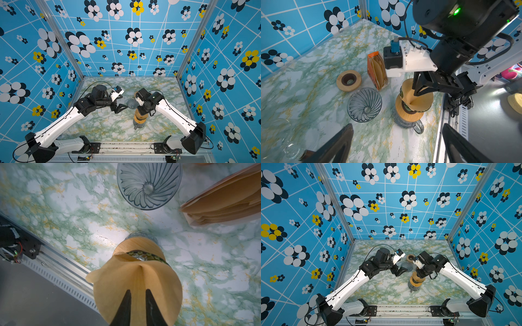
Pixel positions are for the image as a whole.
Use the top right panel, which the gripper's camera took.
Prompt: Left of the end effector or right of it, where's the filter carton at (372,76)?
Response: left

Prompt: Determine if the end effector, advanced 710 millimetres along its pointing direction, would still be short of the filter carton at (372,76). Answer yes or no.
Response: no

